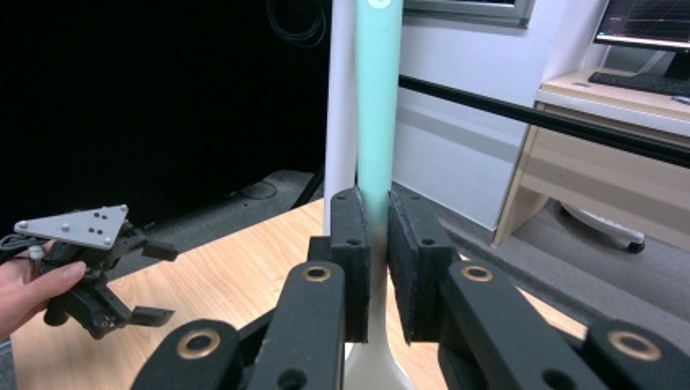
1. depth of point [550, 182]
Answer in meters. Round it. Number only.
1.40
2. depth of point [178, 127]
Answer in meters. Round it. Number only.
1.45
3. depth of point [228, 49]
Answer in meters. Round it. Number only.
1.45
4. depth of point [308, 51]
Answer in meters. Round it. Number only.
1.71
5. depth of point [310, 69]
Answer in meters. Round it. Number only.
1.77
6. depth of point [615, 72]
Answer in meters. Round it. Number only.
1.49
